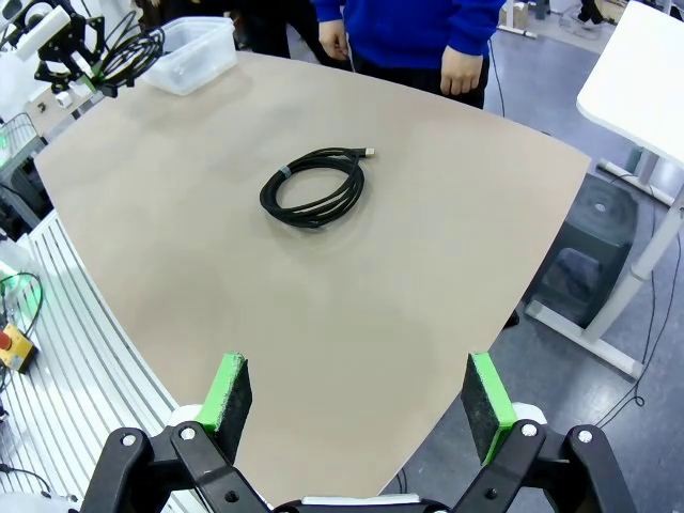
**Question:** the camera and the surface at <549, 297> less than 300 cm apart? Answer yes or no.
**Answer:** Yes.

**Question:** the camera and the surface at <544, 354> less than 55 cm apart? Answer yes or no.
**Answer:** No.

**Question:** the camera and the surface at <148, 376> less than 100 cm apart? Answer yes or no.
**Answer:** Yes.

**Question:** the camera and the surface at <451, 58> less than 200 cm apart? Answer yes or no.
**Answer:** Yes.

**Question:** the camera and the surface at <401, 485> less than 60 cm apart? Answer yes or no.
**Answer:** No.

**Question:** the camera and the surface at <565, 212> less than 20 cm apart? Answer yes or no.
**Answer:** No.

